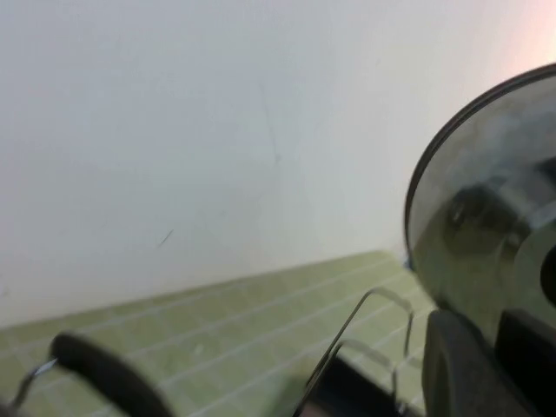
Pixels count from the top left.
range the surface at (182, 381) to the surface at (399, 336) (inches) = 14.8
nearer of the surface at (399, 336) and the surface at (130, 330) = surface at (130, 330)
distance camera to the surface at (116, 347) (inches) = 19.6
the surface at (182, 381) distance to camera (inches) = 19.5
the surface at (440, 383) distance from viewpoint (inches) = 3.9
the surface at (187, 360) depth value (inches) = 20.7
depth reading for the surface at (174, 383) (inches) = 19.2
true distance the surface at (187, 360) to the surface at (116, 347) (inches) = 2.8
